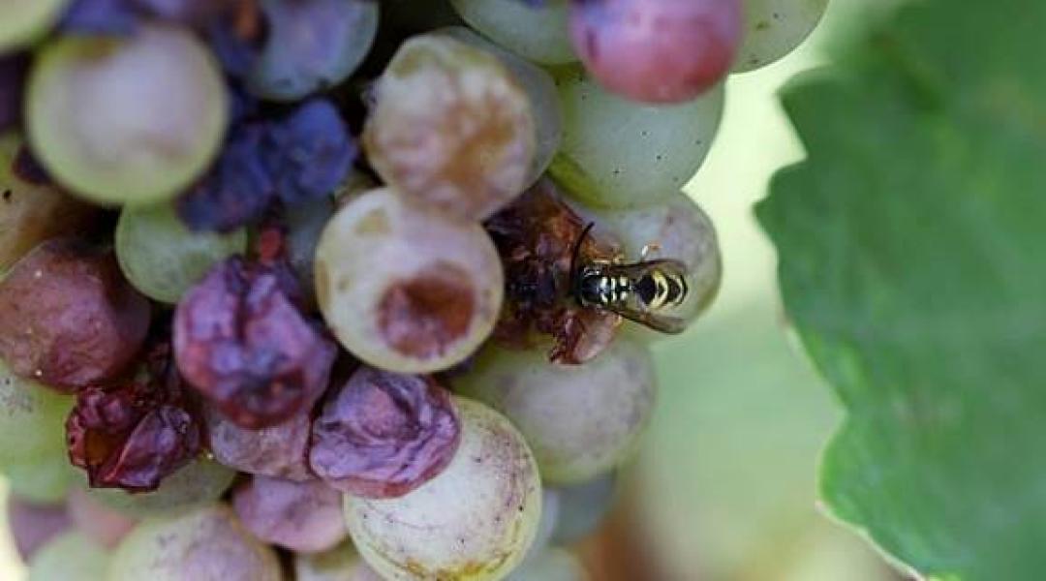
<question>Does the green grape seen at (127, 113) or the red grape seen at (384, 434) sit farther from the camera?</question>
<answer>red grape</answer>
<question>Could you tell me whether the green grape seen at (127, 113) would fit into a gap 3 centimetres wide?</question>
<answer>yes</answer>
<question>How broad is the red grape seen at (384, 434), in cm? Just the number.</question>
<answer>1.3</answer>
